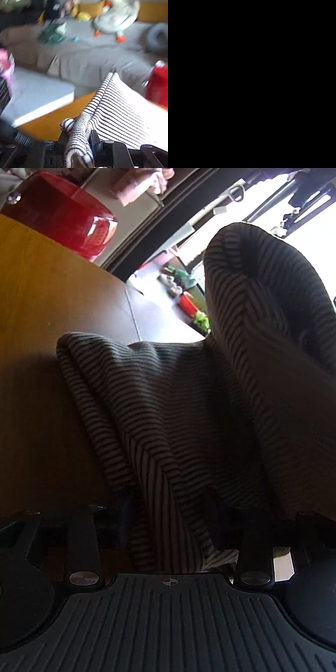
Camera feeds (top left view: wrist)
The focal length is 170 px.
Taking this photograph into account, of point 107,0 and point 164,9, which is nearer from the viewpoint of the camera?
point 164,9

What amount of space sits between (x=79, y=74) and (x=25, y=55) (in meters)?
0.89

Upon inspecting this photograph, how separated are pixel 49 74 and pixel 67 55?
0.949 feet

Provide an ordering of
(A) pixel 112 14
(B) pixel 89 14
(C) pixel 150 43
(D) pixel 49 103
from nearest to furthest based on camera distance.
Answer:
(D) pixel 49 103 → (C) pixel 150 43 → (A) pixel 112 14 → (B) pixel 89 14

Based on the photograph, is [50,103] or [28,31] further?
[28,31]

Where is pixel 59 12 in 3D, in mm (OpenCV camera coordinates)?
(-368, -1109, 2507)

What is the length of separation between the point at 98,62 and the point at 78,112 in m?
0.88

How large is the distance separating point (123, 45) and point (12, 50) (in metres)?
1.42

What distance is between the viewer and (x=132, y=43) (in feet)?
5.46

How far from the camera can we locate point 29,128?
1.251ft

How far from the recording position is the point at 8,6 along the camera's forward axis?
8.486 ft

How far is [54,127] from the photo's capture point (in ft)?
1.26

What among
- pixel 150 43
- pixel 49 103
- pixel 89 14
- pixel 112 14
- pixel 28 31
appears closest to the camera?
pixel 49 103

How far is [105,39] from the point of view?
1.88m

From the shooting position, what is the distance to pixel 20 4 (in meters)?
2.71

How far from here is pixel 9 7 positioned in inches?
102.38

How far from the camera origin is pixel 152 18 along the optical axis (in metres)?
1.60

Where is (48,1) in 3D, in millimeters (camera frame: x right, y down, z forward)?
(-558, -1319, 2494)

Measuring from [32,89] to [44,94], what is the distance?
96 millimetres

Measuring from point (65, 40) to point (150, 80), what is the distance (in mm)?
1559

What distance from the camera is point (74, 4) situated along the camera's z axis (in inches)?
91.69

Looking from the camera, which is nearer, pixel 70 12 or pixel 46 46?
pixel 46 46

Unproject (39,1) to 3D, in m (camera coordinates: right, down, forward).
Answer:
(-0.776, -1.465, 2.749)
